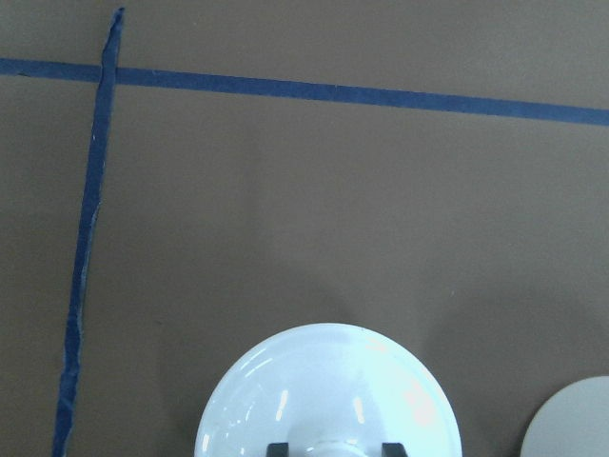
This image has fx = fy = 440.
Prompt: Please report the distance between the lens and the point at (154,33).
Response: I'd estimate 9.8 inches.

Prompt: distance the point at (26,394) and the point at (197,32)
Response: About 8.4 inches apart.

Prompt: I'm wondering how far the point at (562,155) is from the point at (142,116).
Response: They're about 9.3 inches apart.

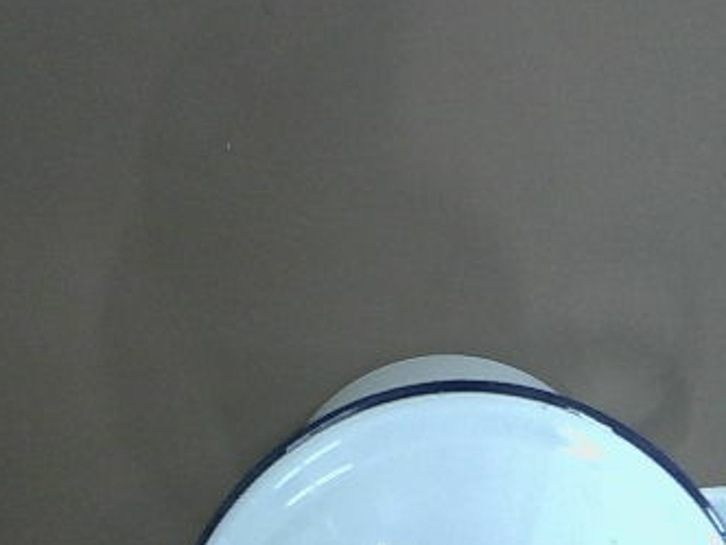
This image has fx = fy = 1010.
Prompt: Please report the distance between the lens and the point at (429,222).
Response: I'd estimate 11.3 inches.

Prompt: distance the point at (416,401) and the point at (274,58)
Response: About 5.3 inches apart.

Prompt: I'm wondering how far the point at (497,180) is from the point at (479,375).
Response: They're about 2.1 inches apart.

